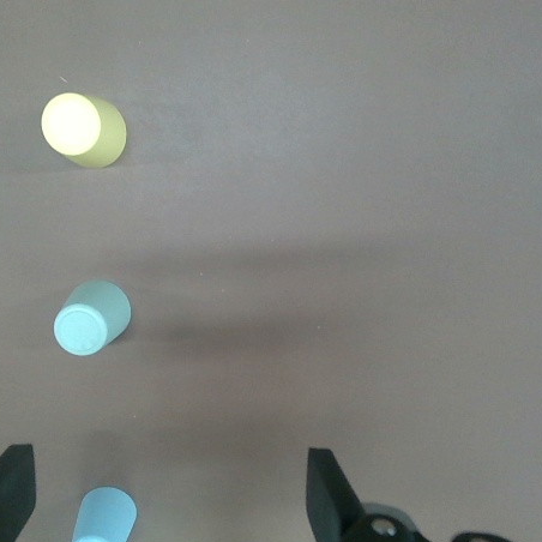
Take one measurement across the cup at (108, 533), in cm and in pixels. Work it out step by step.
Physical size ≈ 6.4 cm
Edges: (76, 523), (126, 540)
Apparent size = sqrt((126 - 76)^2 + (540 - 523)^2) = 53 px
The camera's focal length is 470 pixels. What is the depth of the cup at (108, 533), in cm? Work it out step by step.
Depth = focal length * physical size / apparent size = 470 * 6.4 / 53 = 56.8 cm
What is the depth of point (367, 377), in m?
0.567
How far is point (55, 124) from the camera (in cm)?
43.1
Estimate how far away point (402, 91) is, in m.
0.494
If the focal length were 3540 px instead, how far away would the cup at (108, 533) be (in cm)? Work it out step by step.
Depth = focal length * physical size / apparent size = 3540 * 6.4 / 53 = 427.5 cm
